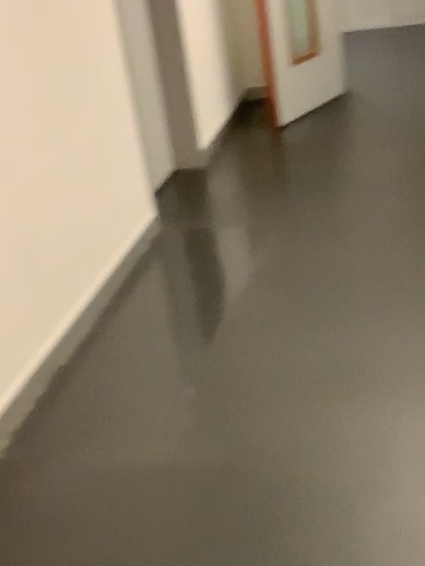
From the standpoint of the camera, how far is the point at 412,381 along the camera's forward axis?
10.2 feet

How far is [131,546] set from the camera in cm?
249

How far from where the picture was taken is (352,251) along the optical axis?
14.0 feet

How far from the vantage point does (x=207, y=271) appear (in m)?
4.23

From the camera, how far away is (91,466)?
2.89 meters

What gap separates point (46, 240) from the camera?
381 cm

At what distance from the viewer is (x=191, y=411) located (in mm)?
3124

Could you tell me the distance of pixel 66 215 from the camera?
13.3 feet
